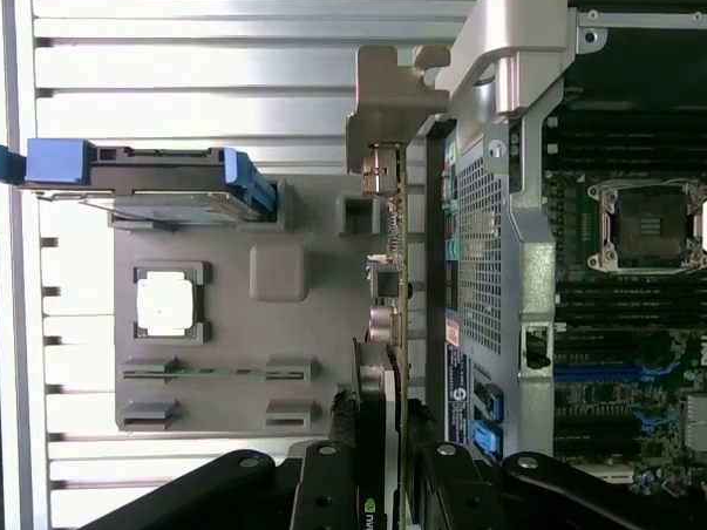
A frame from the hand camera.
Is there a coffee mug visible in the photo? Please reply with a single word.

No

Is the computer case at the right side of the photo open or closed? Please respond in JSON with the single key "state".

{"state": "open"}

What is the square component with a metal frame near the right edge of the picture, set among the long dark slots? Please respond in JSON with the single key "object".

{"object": "CPU socket"}

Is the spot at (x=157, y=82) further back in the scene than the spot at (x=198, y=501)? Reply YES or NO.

YES.

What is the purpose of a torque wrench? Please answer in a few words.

Tightening fasteners to a specified torque

